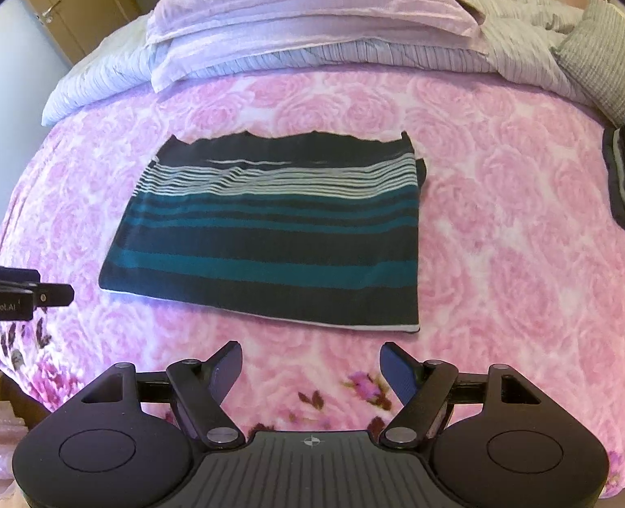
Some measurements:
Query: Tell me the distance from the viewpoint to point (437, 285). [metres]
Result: About 0.352 metres.
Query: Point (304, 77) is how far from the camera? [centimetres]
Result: About 55.6 centimetres.
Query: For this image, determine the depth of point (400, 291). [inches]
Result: About 13.6 inches.
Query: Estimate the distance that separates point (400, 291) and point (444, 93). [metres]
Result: About 0.423 metres.
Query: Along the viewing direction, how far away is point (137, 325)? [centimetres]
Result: About 37.6 centimetres.
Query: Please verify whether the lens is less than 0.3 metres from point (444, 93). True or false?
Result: False.
